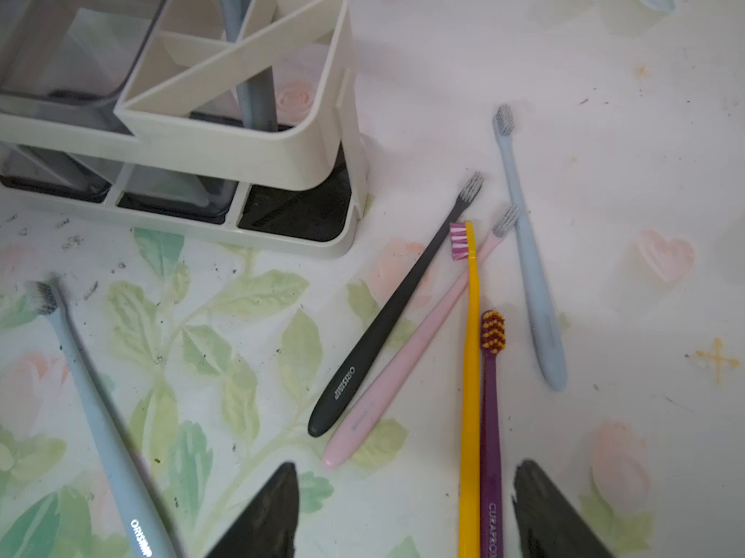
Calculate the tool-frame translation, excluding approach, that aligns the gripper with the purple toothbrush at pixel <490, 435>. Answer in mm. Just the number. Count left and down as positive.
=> -46, 81
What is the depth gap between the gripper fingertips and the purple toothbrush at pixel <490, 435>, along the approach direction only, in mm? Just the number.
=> 81
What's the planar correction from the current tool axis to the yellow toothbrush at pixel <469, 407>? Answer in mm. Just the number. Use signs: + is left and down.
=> -35, 68
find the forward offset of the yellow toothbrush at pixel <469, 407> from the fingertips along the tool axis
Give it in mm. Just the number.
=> 88
